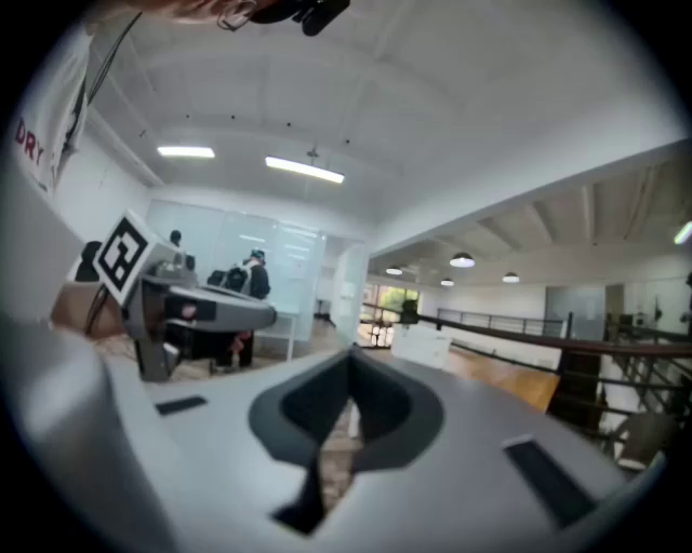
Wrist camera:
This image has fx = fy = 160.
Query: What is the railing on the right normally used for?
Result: It keeps people from falling off the edge of a raised floor.
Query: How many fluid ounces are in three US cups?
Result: There are 24 US fluid ounces in three US cups.
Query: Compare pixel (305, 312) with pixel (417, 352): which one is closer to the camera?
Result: The nearer one is pixel (417, 352).
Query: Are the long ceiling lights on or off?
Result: On
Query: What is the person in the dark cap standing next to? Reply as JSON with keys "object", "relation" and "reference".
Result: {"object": "person in dark cap", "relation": "next to", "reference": "glass wall"}
